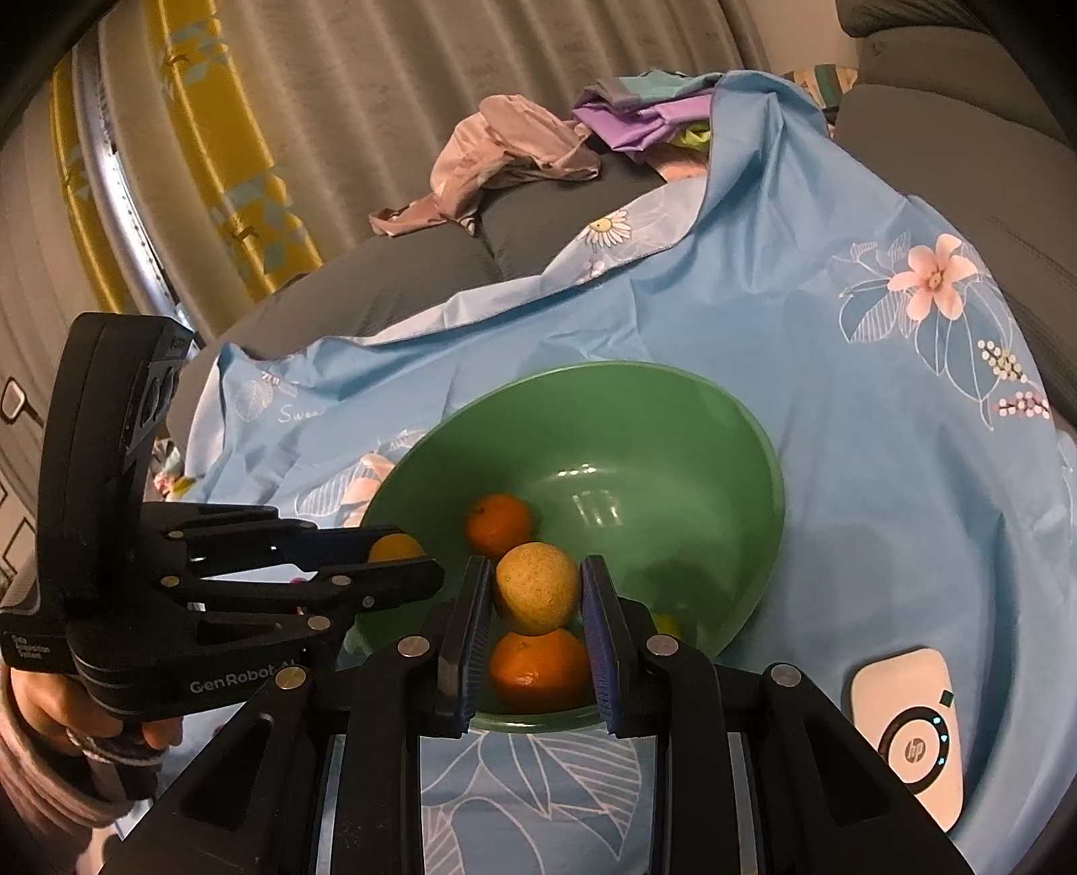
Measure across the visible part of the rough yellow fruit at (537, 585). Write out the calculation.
Physical size: about 2.6 cm
Opposite edges: (537, 542), (537, 635)
Size in the image = 635 - 542 = 93 px
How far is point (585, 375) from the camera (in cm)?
24.5
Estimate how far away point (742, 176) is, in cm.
36.4
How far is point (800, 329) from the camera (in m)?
0.340
